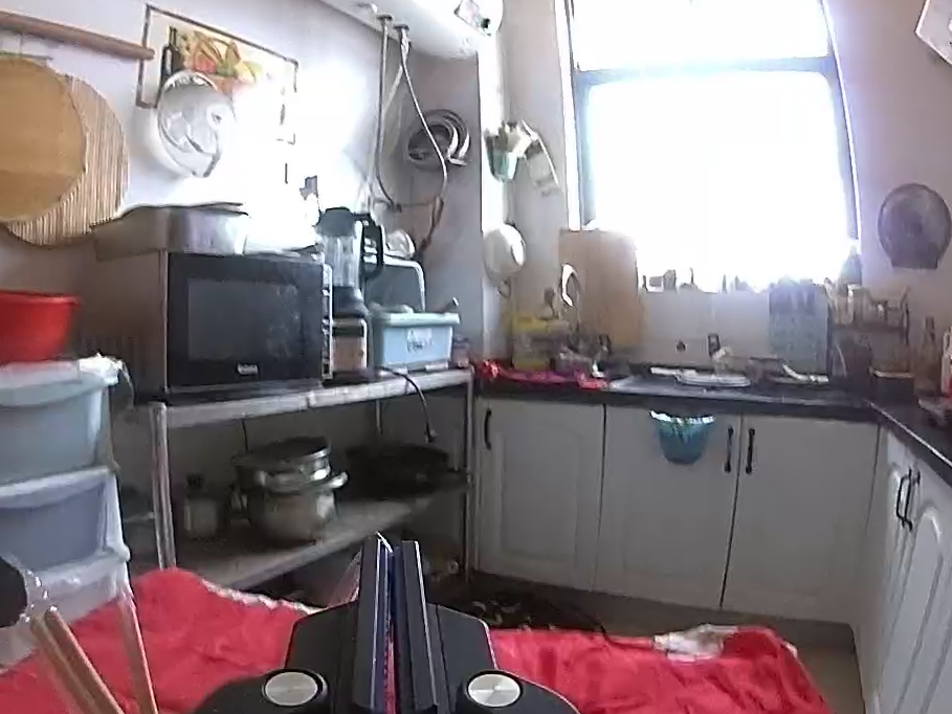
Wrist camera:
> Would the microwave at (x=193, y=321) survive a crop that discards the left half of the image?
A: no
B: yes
A
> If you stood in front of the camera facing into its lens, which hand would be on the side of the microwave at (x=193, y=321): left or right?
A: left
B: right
B
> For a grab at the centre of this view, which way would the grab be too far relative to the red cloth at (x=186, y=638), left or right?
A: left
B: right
B
